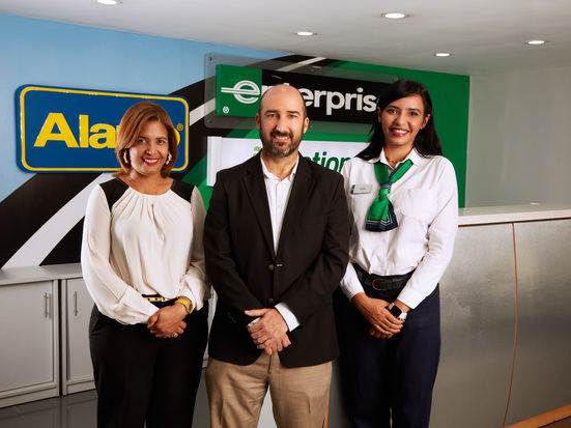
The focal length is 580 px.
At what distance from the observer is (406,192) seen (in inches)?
86.6

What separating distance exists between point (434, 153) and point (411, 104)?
0.24 metres

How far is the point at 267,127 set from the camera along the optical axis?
2.01 metres

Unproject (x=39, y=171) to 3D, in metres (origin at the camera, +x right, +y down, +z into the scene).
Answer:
(-1.86, -0.32, 4.39)

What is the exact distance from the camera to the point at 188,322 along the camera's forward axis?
2074 mm

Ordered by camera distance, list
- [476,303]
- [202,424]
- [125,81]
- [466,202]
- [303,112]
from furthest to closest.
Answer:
[466,202]
[125,81]
[202,424]
[476,303]
[303,112]

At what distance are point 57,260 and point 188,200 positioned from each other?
2828mm

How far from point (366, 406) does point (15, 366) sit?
8.94ft

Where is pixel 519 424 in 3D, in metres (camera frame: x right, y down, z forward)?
(1.35, 1.21, 3.37)

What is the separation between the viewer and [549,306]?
132 inches

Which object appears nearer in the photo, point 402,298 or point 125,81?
point 402,298

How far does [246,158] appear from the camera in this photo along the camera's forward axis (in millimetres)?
5586

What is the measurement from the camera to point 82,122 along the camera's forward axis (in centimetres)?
454

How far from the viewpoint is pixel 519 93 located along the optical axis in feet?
22.8

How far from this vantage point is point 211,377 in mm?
2058

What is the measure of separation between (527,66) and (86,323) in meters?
5.43

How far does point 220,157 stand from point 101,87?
1223 mm

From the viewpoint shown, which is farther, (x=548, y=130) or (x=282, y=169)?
(x=548, y=130)

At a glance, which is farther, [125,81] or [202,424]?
[125,81]

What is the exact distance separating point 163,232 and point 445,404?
1757mm

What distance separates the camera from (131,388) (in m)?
2.00

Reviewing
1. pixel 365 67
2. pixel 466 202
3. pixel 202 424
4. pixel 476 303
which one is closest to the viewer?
pixel 476 303

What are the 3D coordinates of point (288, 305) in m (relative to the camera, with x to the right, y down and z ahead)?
(0.01, 0.31, 1.95)
